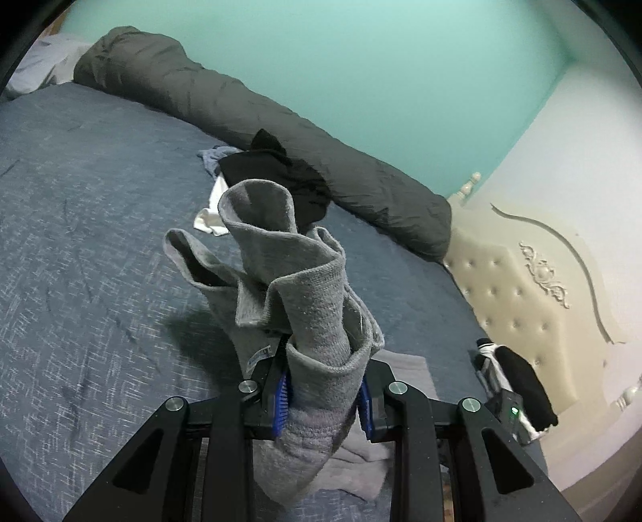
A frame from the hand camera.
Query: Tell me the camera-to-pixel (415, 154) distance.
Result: 42.5 inches
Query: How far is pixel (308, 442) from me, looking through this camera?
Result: 3.2 inches
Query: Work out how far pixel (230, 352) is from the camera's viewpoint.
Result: 10.1 inches
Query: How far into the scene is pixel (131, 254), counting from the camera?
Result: 9.4 inches
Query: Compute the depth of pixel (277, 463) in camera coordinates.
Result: 3.1 inches
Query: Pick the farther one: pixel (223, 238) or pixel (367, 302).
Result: pixel (367, 302)
